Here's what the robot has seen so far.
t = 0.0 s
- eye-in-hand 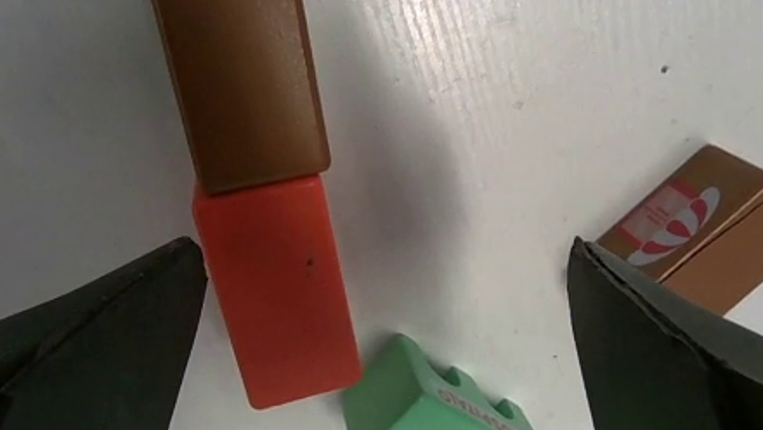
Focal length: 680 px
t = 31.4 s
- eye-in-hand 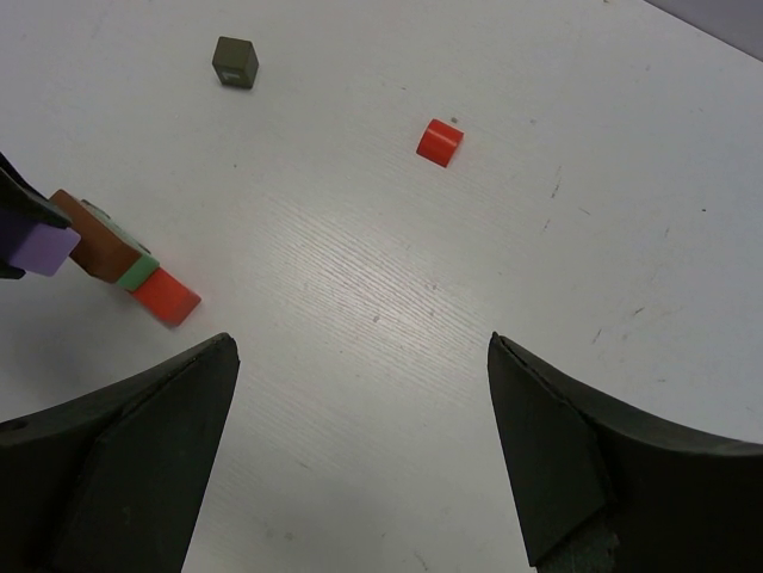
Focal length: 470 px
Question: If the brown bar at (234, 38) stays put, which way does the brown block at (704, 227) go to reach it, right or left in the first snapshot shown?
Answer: left

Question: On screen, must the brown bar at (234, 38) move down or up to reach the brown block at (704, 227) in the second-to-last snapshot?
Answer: down

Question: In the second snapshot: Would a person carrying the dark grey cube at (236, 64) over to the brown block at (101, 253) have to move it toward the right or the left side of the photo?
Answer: left

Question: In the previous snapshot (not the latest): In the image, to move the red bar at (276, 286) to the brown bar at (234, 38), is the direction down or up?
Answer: up

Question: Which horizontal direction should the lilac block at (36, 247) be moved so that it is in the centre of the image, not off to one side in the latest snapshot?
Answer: right

